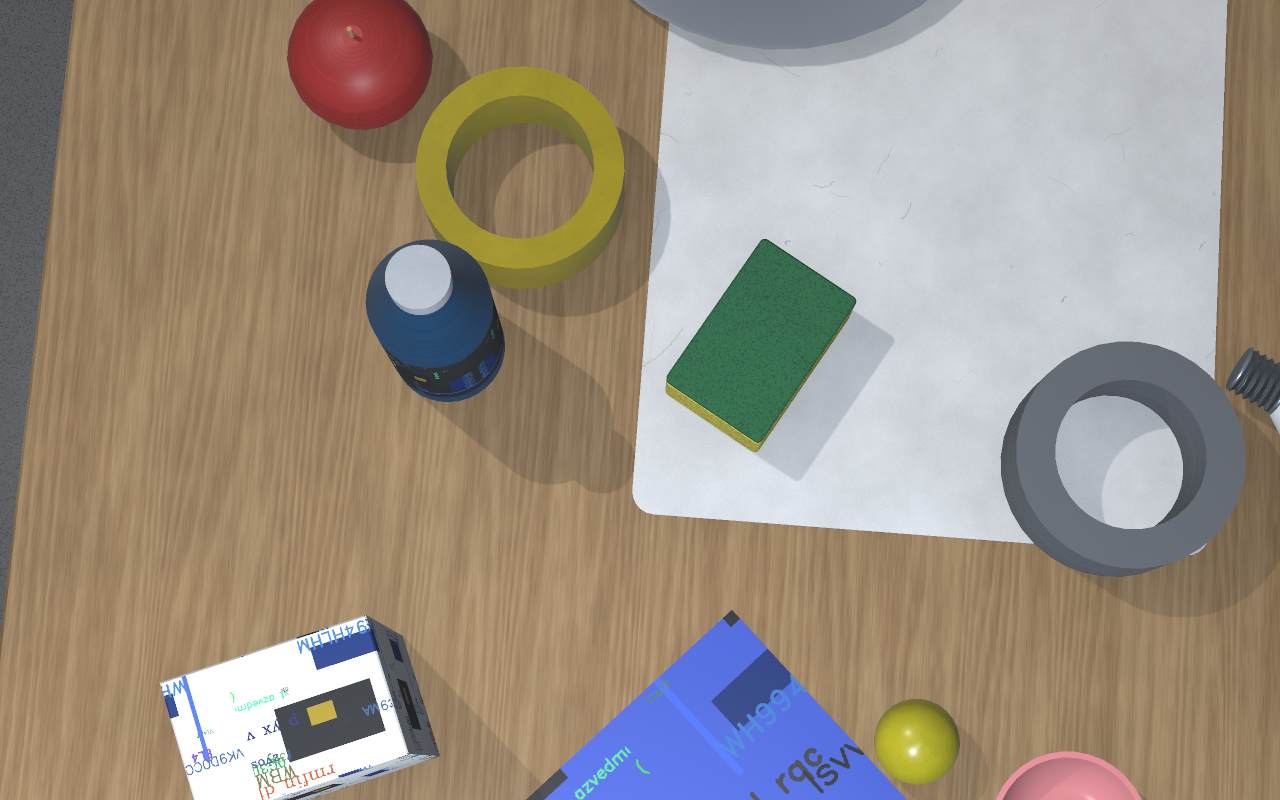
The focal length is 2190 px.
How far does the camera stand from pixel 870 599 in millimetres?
1134

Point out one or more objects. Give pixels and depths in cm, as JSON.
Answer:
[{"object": "box", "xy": [301, 716], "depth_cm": 96.7}, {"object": "ball", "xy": [916, 741], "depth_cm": 108.0}]

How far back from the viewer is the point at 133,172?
1.17 m

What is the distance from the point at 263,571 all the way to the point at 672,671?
0.22m

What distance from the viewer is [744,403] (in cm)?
111.0

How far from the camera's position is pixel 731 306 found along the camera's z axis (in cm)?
111.8

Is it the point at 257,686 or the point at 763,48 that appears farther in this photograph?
the point at 763,48

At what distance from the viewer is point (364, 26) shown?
43.83 inches

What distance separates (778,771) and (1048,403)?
23.1 centimetres

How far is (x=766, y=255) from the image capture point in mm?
1122

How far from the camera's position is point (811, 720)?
3.655 feet

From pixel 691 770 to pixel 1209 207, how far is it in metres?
0.41

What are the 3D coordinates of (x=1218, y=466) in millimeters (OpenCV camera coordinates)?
(290, 33, 1097)

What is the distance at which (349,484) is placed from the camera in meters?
1.14

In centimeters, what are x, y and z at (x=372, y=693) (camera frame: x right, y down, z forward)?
(-11.8, 13.0, 96.9)

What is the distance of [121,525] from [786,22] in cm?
44.0

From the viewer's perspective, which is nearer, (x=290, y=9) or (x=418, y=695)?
(x=418, y=695)
